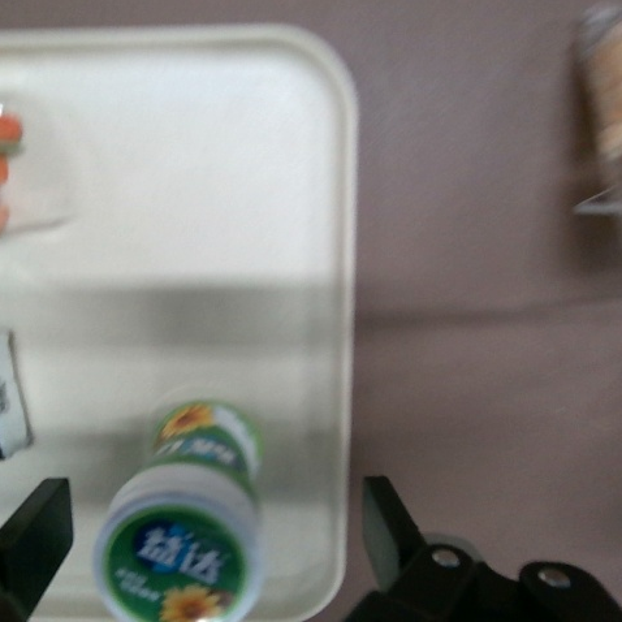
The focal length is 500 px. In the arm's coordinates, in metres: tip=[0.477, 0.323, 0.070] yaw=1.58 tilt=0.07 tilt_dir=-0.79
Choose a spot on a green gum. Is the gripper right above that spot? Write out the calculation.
Green gum: pixel (184, 518)
Going straight down, the gripper lands at: (221, 482)
Error right in the image ≈ -0.009 m
Error up in the image ≈ -0.004 m
Image right, in the arm's axes = (cos(yaw), sin(yaw)) = (cos(1.58), sin(1.58)) = (-0.009, 1.000)
Image up, in the arm's axes = (-sin(yaw), cos(yaw)) = (-1.000, -0.009)
Move = error right · image right + error up · image up = -0.009 · (-0.009, 1.000) + (-0.004) · (-1.000, -0.009) = (0.004, -0.009) m
New position = tip + move = (0.477, 0.323) + (0.004, -0.009) = (0.481, 0.314) m
Length of the move = √(0.004² + (-0.009)²) = 0.010 m
Lined up (within 0.02 m)? 0.010 < 0.02, so yes
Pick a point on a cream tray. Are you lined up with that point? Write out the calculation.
Cream tray: pixel (221, 194)
Going straight down, the gripper lands at: (221, 482)
Error right in the image ≈ -0.005 m
Error up in the image ≈ 0.091 m
Image right, in the arm's axes = (cos(yaw), sin(yaw)) = (cos(1.58), sin(1.58)) = (-0.009, 1.000)
Image up, in the arm's axes = (-sin(yaw), cos(yaw)) = (-1.000, -0.009)
Move = error right · image right + error up · image up = -0.005 · (-0.009, 1.000) + 0.091 · (-1.000, -0.009) = (-0.091, -0.006) m
New position = tip + move = (0.477, 0.323) + (-0.091, -0.006) = (0.386, 0.317) m
Length of the move = √((-0.091)² + (-0.006)²) = 0.091 m
Lined up (within 0.02 m)? 0.091 ≥ 0.02, so no
